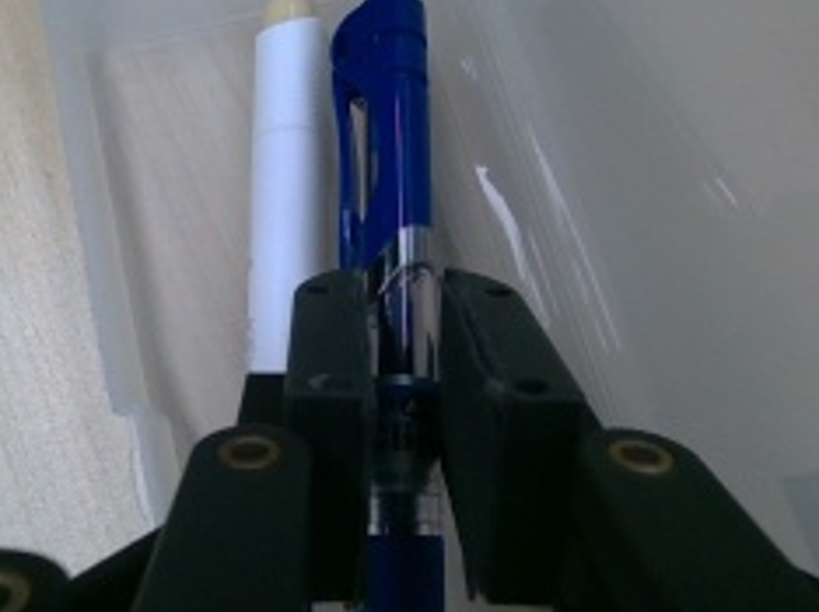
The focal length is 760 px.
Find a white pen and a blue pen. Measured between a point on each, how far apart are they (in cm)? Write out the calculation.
White pen: pixel (292, 253), depth ≈ 10.7 cm
Blue pen: pixel (379, 43), depth ≈ 10.3 cm
Difference in the image plane ≈ 3.1 cm
Depth difference = 10.7 - 10.3 = 0.4 cm
Distance = √(difference in the image plane² + depth difference²) = √(3.1² + 0.4²) = 3.1 cm
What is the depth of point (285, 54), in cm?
13.4
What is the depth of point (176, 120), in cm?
14.5
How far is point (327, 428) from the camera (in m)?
0.071
